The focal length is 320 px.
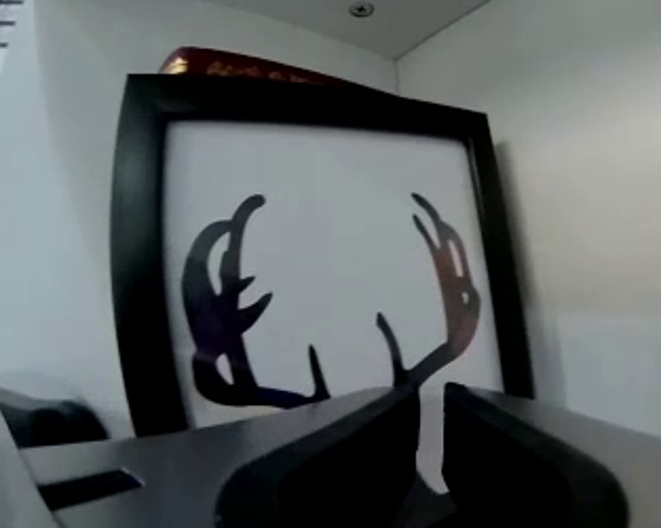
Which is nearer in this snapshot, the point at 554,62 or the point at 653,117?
the point at 653,117

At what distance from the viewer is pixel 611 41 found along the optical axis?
8.5 centimetres

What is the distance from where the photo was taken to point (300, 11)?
0.163 metres

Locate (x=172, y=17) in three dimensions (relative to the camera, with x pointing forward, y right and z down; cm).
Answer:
(14.2, -9.3, -12.4)

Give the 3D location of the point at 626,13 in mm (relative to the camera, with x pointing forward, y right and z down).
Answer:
(75, 126, -114)

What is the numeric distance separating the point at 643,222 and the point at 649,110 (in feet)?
0.167

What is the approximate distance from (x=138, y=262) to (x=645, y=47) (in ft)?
0.748

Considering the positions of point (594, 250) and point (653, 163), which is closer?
point (653, 163)

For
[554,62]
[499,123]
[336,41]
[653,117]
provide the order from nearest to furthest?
[653,117]
[554,62]
[499,123]
[336,41]

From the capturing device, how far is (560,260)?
0.128 m

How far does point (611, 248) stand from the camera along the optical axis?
10.6 centimetres

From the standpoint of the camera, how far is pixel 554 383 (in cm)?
13.8

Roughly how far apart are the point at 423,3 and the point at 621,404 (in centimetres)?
25.0

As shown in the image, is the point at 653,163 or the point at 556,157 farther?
the point at 556,157

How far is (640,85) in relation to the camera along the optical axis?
0.080 meters

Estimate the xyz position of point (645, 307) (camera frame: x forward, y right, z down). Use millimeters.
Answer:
(95, 132, 24)

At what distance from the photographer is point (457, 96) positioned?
171mm

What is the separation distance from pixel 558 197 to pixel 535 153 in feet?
0.089

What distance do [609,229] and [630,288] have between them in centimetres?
2.9

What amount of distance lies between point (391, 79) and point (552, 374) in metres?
0.228

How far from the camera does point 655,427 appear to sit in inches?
3.58

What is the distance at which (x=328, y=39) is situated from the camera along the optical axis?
18.7 cm

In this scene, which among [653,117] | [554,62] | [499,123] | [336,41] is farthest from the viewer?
[336,41]
